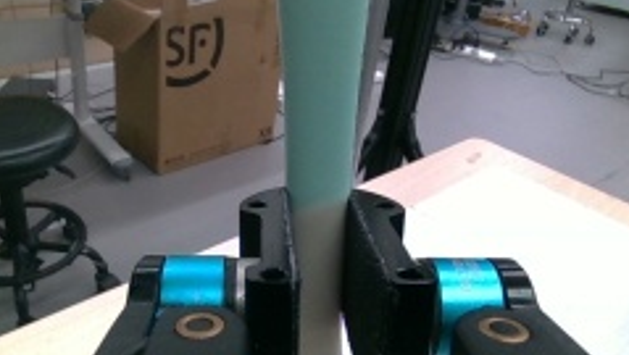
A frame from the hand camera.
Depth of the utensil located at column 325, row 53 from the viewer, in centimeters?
Maybe 8.5 centimeters.

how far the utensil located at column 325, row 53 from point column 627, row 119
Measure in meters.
Looks like 3.235 meters.

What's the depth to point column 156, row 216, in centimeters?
168.5 centimeters from the camera.

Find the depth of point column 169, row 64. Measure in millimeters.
It's roughly 1720 millimeters from the lens.

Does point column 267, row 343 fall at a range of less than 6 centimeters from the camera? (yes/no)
No

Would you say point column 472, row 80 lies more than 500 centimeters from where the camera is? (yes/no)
No

